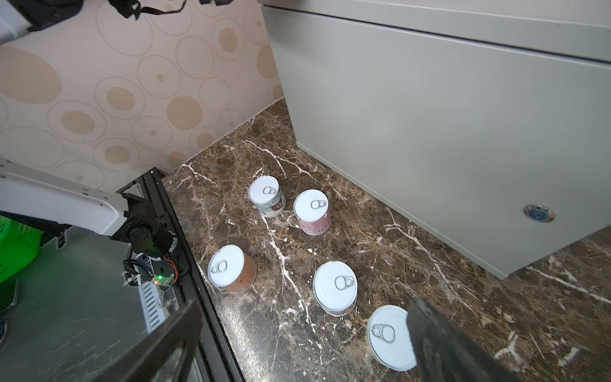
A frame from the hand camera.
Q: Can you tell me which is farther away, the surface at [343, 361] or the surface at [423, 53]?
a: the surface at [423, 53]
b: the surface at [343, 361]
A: b: the surface at [343, 361]
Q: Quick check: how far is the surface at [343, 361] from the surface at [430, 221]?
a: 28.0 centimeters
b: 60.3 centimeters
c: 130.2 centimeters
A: a: 28.0 centimeters
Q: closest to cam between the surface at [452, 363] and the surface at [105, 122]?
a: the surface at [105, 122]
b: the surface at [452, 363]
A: b: the surface at [452, 363]
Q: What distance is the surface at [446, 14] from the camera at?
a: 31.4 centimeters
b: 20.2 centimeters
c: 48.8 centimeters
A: b: 20.2 centimeters
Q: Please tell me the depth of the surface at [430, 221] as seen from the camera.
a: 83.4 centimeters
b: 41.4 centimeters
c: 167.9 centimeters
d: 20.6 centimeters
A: b: 41.4 centimeters
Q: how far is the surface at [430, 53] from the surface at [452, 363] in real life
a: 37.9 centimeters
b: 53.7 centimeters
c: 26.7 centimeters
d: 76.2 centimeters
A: c: 26.7 centimeters
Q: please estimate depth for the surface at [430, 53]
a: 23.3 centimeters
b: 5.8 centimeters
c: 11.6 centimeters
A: a: 23.3 centimeters
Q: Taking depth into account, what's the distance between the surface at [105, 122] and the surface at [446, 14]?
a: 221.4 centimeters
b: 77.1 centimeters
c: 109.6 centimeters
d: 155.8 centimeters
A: b: 77.1 centimeters
